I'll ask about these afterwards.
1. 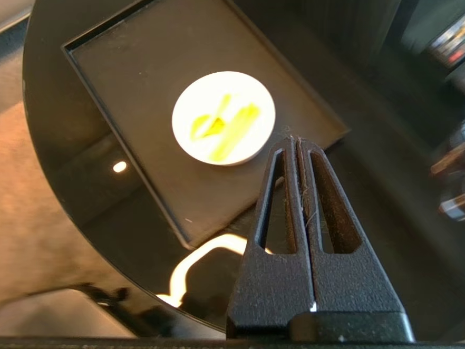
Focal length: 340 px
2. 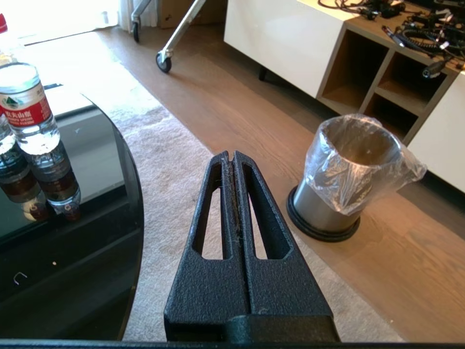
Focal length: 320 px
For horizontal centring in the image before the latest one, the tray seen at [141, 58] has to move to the right.
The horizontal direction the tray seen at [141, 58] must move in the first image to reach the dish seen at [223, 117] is right.
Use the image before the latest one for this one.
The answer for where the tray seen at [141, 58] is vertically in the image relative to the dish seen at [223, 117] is up.
